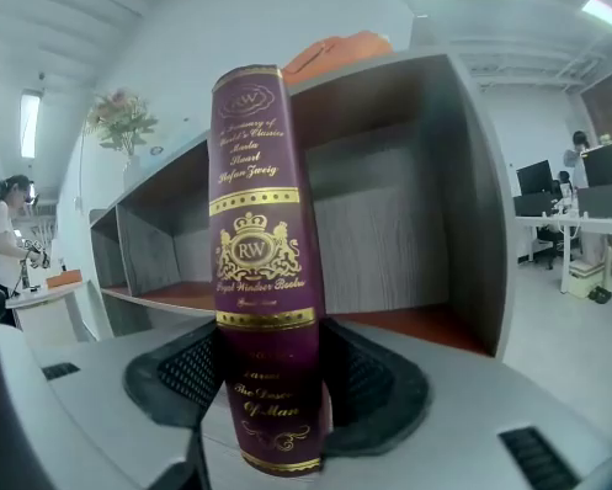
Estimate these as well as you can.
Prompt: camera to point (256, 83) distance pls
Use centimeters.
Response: 8.5 cm

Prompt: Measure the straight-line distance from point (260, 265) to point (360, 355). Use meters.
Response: 0.058 m

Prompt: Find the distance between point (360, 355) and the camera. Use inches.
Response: 2.9 in

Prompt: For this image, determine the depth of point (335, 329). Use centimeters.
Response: 9.5 cm

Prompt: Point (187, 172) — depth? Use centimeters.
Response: 23.6 cm

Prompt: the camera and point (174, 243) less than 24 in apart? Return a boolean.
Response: true

